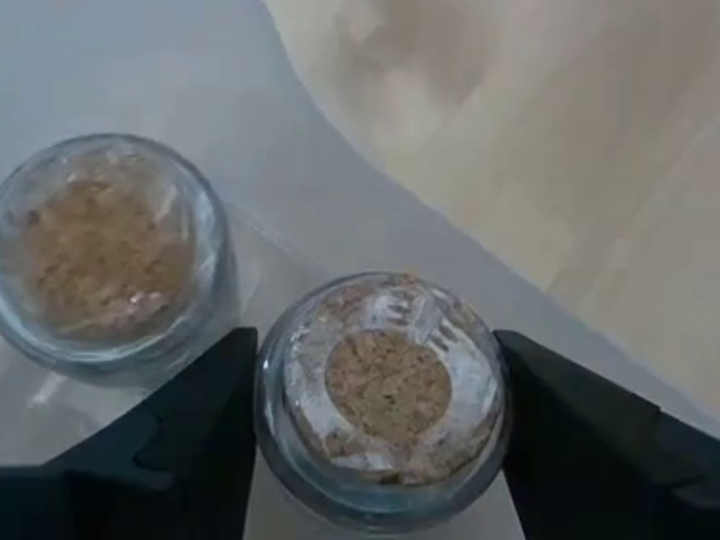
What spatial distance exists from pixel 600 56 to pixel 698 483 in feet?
0.49

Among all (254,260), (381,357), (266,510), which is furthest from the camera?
(254,260)

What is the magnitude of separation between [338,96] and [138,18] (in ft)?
0.19

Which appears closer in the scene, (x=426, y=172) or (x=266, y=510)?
(x=266, y=510)

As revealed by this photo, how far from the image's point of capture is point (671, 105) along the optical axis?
0.18 meters

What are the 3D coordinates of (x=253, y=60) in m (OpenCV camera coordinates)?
(-0.029, -0.056, 0.162)

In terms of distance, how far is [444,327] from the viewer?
8.9 centimetres

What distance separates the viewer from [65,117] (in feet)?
0.49

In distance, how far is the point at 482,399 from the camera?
0.285 feet

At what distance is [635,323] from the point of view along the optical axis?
6.76 inches

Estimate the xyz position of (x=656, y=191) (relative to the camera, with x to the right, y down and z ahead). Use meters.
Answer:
(0.082, -0.022, 0.179)

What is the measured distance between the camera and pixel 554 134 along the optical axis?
17.5cm

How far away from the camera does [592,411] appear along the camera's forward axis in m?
0.08

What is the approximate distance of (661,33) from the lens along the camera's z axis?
18.8 cm

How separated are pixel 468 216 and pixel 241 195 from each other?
6.0cm

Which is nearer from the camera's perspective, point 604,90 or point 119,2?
point 119,2

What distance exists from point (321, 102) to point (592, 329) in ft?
0.31

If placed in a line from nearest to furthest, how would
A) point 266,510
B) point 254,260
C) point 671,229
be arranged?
point 266,510
point 254,260
point 671,229

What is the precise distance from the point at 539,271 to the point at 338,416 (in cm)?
10.2

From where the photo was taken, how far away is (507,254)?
0.550 feet

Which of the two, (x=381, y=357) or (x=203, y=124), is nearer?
(x=381, y=357)

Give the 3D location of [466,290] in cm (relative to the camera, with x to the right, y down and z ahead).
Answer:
(2.7, 0.5, 16.3)

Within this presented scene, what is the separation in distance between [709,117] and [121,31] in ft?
0.55
